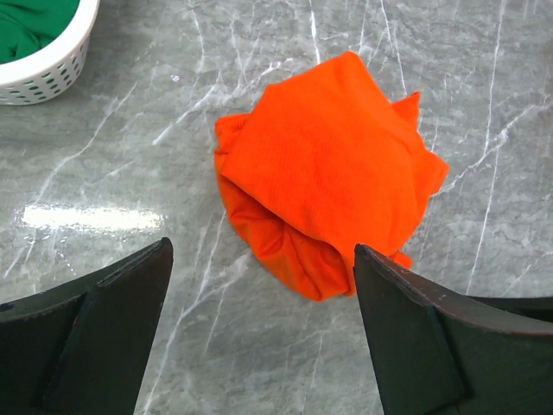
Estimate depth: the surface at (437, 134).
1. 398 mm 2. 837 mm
1. 398 mm
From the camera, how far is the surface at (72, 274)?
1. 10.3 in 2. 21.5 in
1. 10.3 in
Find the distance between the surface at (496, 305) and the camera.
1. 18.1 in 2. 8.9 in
2. 8.9 in
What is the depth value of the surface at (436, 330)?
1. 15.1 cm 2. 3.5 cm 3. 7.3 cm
3. 7.3 cm
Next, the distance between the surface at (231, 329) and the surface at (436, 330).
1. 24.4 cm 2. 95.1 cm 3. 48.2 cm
1. 24.4 cm
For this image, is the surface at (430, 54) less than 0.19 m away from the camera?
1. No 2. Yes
1. No
